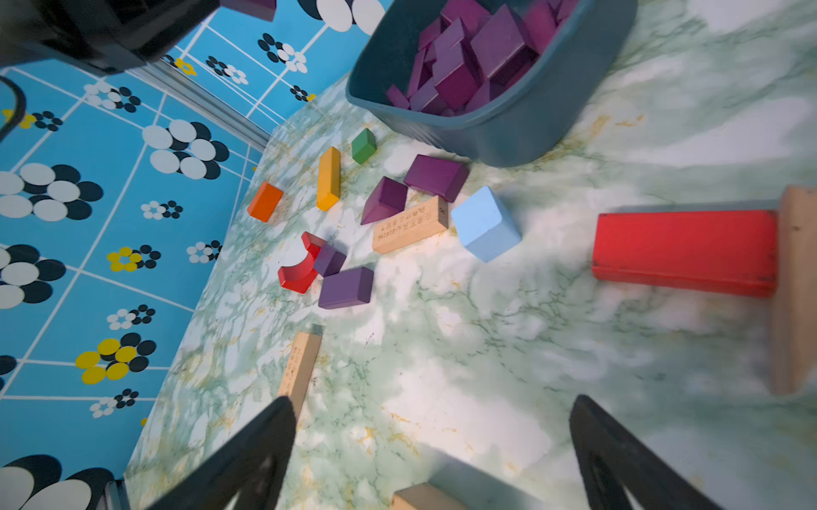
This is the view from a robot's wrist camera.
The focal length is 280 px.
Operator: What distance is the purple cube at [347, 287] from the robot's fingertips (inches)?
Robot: 6.9
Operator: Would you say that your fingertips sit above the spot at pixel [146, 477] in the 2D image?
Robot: yes
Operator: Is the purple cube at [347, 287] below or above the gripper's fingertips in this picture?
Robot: above
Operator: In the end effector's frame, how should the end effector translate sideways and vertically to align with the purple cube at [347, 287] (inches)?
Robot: left 2.8; down 2.1
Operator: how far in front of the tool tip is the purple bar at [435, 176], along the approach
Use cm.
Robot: 17.5
